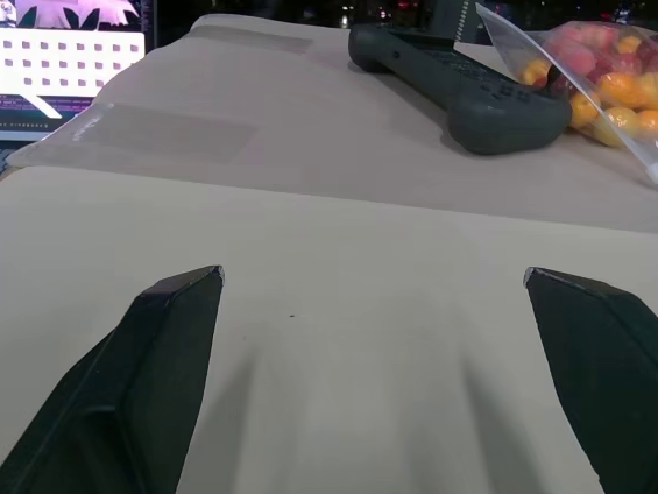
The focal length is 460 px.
- What depth would a depth sensor at the camera report for pixel (122, 379), in m? Roughly is fine.
= 0.06
- How far does pixel (531, 126) lie from the point of view of this shot, in m? Roughly is fine.
= 0.25
- How much distance lies between pixel (621, 188) and pixel (531, 126), point to point, in m? Roughly is fine.
= 0.06
- Camera-to-pixel (650, 366) range, in m? Roughly is fine.
= 0.06
- Please report the distance between the lens and pixel (303, 446). Report lengths in m. Roughly is fine.
= 0.12
- Kindly provide the distance between pixel (650, 366) and pixel (398, 178). Report lengths in m. Roughly is fine.
= 0.18
- Estimate depth: pixel (653, 73). Report lengths in m. Roughly is fine.
= 0.31
- Pixel (621, 188) is less than 0.1 meters from camera, true?
= nope
